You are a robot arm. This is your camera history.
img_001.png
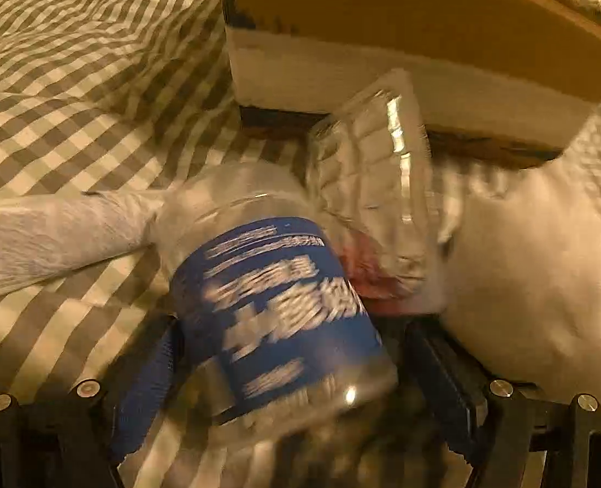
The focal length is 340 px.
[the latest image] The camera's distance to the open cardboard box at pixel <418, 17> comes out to 10 centimetres.
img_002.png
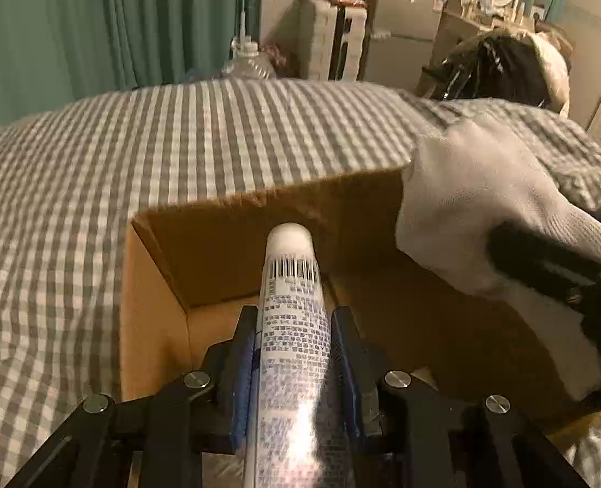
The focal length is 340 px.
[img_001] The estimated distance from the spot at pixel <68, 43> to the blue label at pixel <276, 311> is 24 centimetres.
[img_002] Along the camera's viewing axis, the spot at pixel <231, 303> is 25 centimetres out.
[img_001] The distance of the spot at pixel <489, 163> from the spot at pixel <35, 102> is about 26 centimetres.
